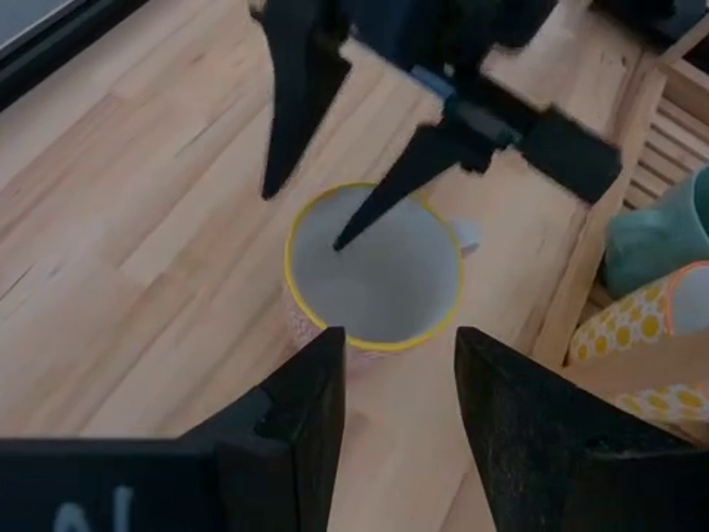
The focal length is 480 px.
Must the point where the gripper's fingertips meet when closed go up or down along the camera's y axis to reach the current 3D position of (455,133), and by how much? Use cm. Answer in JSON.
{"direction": "up", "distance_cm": 6.8}

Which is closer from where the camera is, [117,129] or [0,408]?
[0,408]

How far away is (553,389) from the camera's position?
0.242 feet

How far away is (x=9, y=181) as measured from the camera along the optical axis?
30.7cm

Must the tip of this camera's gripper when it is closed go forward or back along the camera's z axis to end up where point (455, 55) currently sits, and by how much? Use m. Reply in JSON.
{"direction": "forward", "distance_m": 0.064}

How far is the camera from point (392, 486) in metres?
0.287

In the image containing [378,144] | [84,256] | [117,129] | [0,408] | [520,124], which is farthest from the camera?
[378,144]

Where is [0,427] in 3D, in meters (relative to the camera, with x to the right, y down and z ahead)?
(-0.190, 0.087, 0.257)

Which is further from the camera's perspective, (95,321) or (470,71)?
(95,321)

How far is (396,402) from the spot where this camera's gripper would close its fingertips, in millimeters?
210

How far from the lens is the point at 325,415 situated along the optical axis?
0.076m

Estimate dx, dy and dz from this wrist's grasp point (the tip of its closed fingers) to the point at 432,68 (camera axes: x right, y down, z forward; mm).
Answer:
(17, -95, 72)

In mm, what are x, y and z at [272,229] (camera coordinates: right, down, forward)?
(-57, -25, 334)

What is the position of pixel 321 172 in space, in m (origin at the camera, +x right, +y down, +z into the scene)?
(-0.025, -0.070, 0.361)

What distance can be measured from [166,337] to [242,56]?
23.2 cm

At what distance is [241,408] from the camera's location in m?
0.068

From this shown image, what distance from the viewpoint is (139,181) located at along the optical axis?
0.326m

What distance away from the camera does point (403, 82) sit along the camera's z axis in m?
0.412

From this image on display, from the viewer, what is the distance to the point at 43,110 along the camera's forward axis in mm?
331

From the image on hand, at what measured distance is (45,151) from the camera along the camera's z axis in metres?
0.320

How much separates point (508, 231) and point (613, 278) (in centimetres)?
8.5

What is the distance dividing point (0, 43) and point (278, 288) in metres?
0.251

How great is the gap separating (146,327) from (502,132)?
23.3 centimetres

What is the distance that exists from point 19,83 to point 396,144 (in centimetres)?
26.8

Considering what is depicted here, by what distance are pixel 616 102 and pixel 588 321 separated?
0.264m

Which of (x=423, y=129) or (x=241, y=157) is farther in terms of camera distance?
(x=241, y=157)

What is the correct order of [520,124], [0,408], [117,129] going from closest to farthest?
[520,124] → [0,408] → [117,129]
